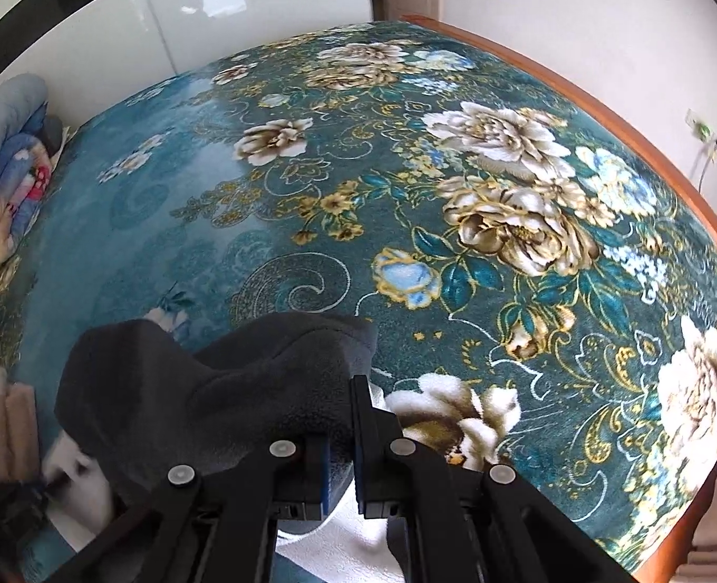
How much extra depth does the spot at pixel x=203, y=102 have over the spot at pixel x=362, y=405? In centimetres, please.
Around 62.1 centimeters
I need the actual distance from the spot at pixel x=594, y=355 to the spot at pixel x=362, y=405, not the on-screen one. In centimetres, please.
Around 33.7 centimeters
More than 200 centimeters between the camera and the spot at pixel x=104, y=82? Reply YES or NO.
NO
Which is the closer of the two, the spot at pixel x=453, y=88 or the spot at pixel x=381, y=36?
The spot at pixel x=453, y=88
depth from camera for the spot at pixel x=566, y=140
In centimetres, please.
Around 51.2 centimeters
